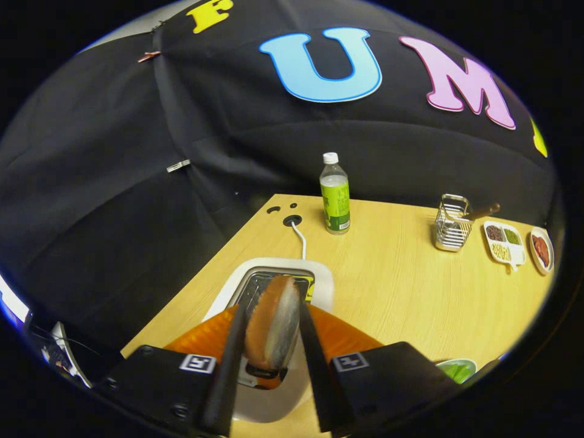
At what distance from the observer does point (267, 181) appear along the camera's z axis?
724mm

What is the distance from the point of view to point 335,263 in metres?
0.403

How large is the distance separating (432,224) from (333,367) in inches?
20.80

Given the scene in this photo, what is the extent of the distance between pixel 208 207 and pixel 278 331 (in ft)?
2.594

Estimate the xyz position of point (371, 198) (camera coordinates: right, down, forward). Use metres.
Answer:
(0.259, -0.079, 0.607)

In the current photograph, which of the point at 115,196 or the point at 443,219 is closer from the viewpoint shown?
the point at 443,219

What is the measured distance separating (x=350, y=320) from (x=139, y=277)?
71.9 centimetres

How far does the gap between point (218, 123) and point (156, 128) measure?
24.8cm

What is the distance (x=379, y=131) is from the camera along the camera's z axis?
0.456 meters

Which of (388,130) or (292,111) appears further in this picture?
(292,111)

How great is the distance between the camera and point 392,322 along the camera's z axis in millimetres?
258

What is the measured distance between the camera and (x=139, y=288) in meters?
0.546

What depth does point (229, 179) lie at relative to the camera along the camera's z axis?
747 millimetres

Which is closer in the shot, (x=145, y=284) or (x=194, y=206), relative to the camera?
(x=145, y=284)

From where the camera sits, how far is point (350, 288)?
0.343 meters

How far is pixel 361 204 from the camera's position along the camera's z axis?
1.928 feet

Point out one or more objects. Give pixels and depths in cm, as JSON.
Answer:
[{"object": "worktop", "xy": [398, 286], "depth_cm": 31.9}, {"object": "upright bread slice", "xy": [272, 325], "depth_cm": 10.1}, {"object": "bottle", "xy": [335, 194], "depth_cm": 43.1}, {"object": "toaster", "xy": [250, 289], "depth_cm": 19.7}]

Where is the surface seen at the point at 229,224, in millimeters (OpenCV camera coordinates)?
(-281, 25, 863)
